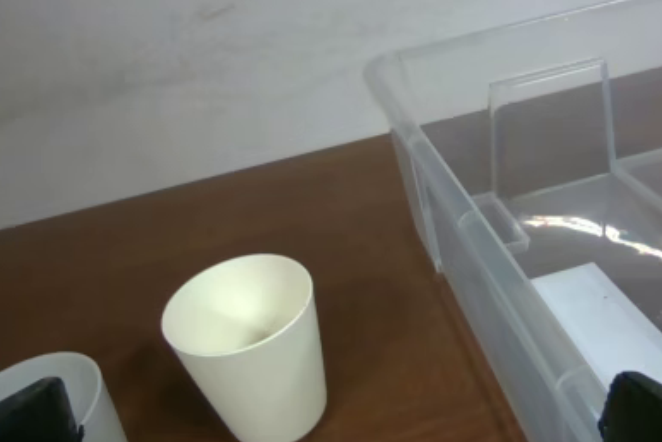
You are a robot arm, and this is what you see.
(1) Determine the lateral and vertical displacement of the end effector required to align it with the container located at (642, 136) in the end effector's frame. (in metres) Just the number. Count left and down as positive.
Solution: -0.244, 0.074
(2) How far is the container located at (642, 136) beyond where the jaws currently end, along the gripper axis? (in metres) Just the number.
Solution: 0.365
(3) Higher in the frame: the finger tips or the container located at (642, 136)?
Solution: the container located at (642, 136)
